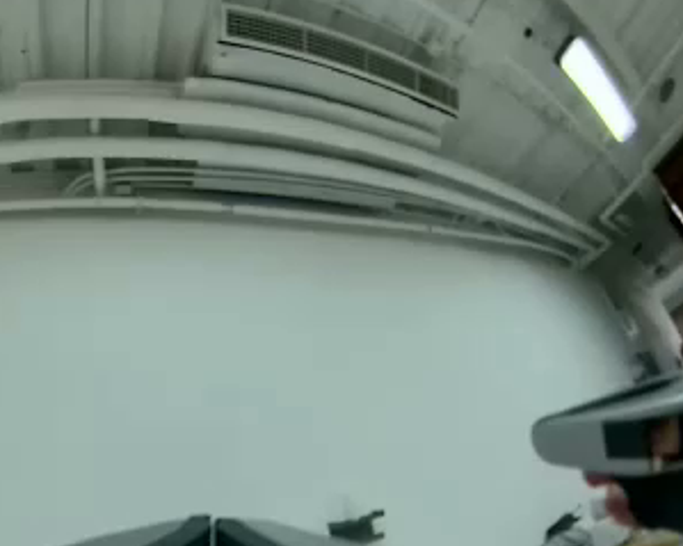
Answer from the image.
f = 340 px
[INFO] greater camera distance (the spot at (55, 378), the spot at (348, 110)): the spot at (348, 110)
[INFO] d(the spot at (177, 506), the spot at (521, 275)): 2.9 m
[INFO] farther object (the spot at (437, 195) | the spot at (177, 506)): the spot at (437, 195)
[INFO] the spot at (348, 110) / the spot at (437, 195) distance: 0.8 m
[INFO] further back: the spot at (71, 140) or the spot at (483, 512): the spot at (483, 512)
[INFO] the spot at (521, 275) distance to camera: 2.8 m
